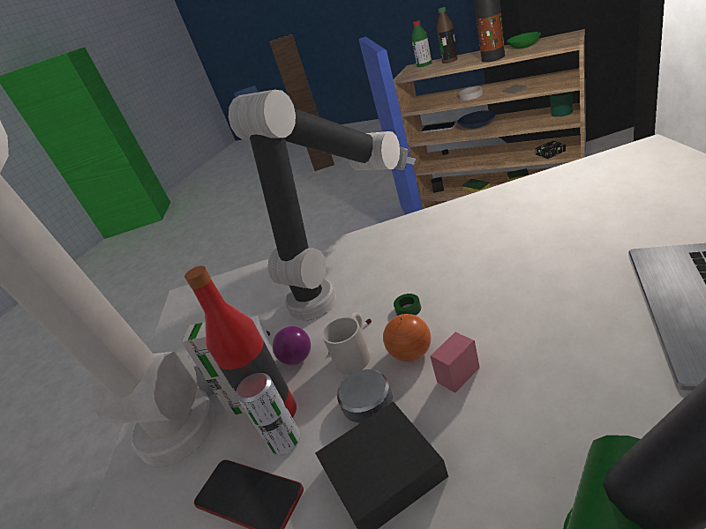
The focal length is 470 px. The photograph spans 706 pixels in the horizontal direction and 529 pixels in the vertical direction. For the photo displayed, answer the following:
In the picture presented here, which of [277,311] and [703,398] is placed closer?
[703,398]

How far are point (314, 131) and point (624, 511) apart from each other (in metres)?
0.741

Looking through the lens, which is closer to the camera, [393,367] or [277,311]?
[393,367]

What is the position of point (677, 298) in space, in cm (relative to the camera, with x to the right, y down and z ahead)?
(51.2, 5.4, 73.9)

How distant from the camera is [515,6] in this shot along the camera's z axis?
7.314 ft

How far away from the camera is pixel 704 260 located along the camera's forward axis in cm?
78.7

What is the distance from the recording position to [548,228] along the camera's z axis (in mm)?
1004

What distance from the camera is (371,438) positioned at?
65.1 centimetres

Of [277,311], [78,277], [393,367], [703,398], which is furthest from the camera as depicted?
[277,311]

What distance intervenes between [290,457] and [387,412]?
16.8 centimetres

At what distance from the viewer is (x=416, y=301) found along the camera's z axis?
0.898m

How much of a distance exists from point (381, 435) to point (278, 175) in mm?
486

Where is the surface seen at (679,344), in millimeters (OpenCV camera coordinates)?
(468, 114, 670)

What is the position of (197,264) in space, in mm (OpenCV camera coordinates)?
(-908, -3, 2728)

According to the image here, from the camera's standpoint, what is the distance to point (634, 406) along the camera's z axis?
0.627 m

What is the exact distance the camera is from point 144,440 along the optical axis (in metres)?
0.778

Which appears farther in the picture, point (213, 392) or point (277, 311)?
point (277, 311)

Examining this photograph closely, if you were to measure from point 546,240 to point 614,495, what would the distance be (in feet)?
2.136

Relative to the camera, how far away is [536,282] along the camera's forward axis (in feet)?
2.879

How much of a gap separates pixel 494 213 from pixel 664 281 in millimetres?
410

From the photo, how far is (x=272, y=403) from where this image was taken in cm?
66.7

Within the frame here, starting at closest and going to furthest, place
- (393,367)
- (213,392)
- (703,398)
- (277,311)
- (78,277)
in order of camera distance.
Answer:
(703,398) < (78,277) < (393,367) < (213,392) < (277,311)

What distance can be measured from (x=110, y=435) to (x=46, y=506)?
279 mm
